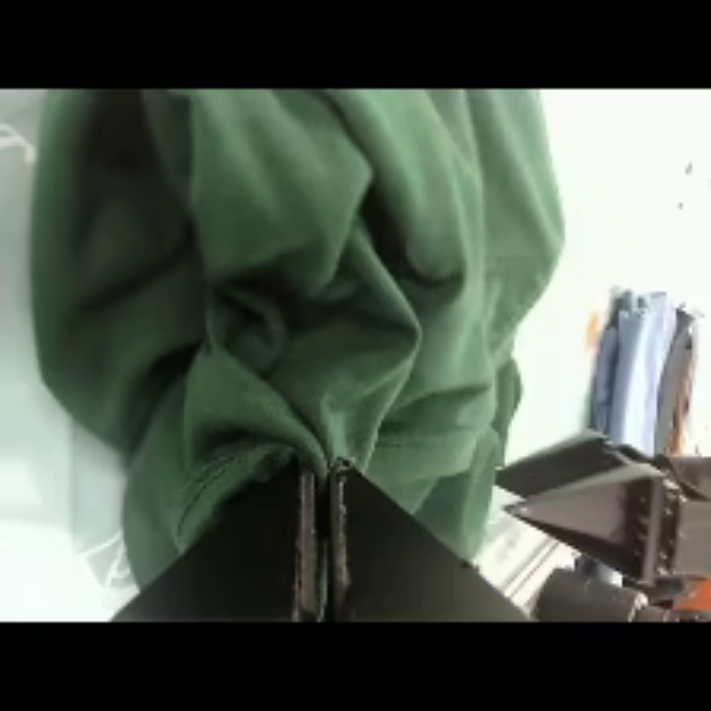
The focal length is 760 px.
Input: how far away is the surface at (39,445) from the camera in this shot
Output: 20.4cm
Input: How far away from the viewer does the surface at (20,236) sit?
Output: 18.9cm
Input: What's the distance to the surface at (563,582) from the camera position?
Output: 60.5cm
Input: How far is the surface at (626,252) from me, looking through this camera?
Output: 69.5cm
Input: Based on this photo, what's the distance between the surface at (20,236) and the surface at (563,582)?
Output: 53.1cm
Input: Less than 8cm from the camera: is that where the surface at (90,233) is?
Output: nope
